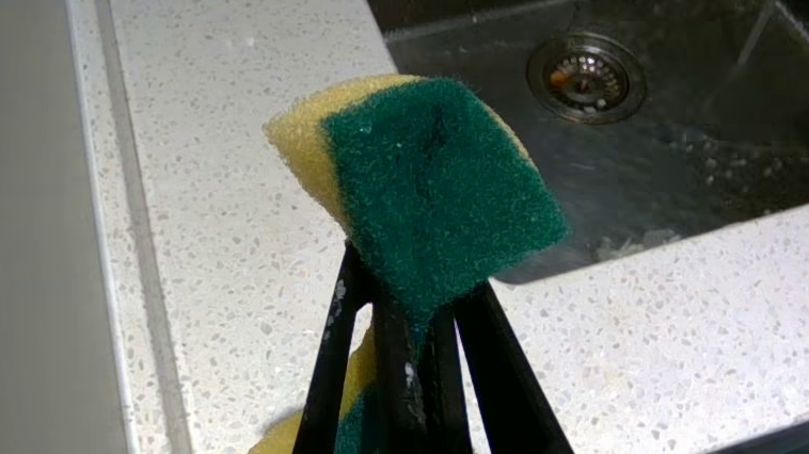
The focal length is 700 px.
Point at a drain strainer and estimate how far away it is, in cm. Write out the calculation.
Location: (584, 75)
Endpoints: (527, 78), (644, 78)
Size in the image = 644 - 527 = 117 px
Actual size ~ 11.4 cm
Depth = focal length * actual size / size in the image = 700 * 11.4 / 117 = 68.2 cm
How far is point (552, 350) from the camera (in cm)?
31.3
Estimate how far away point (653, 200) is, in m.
0.61
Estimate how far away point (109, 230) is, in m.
0.29
